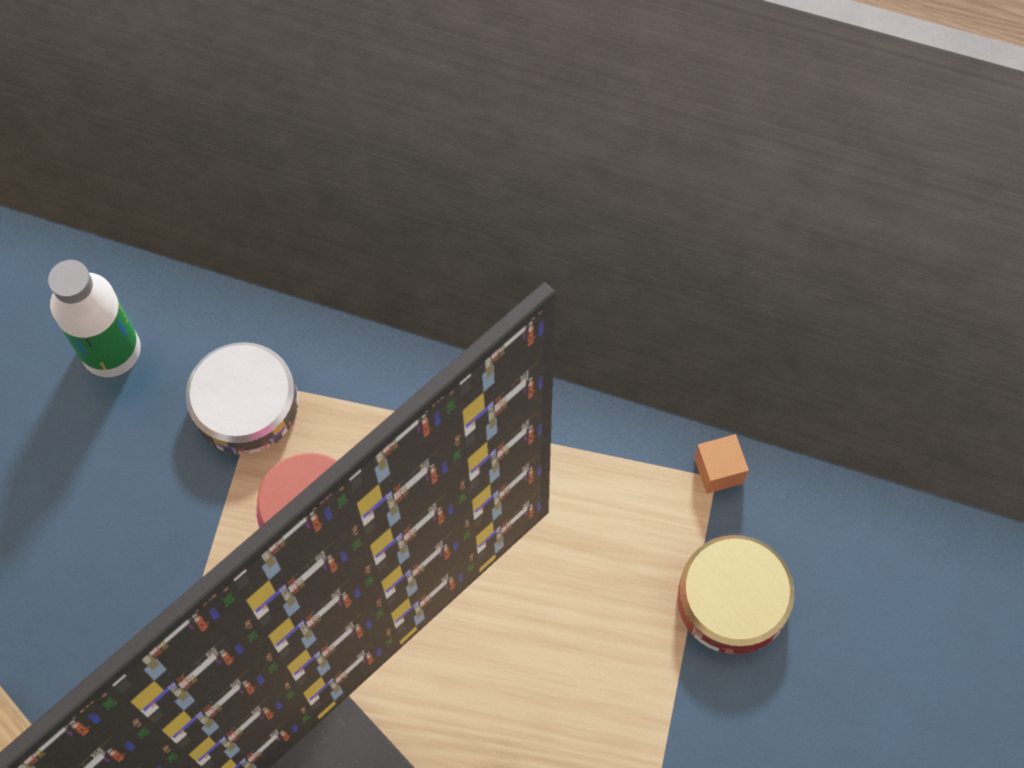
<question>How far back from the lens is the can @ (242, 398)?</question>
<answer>1.28 metres</answer>
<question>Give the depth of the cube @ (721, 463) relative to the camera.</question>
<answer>1.26 metres</answer>
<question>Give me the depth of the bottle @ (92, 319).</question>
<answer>1.24 metres</answer>
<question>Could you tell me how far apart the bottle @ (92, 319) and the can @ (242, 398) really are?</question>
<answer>0.13 metres</answer>
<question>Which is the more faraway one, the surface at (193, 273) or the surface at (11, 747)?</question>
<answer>the surface at (193, 273)</answer>
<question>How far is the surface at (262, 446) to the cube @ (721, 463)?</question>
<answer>0.36 metres</answer>
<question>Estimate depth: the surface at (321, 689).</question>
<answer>1.05 metres</answer>
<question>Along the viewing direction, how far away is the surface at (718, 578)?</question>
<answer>1.22 metres</answer>
